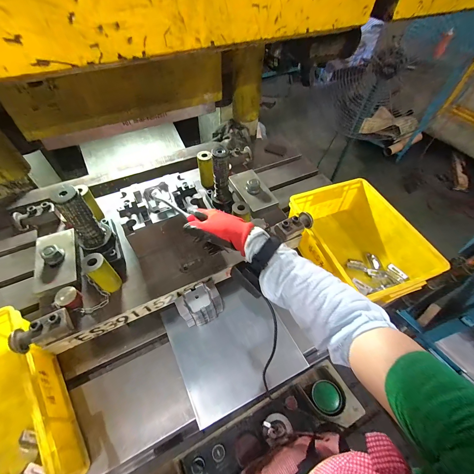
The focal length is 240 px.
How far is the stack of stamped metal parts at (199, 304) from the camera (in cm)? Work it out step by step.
Opposite edges: (181, 316), (219, 293)
Actual size ≈ 10.4 cm
Size in pixels = √((219 − 181)² + (316 − 293)²) = 44 px
Depth = focal length × actual size ÷ size in pixels = 240 × 10.4 ÷ 44 = 56.7 cm
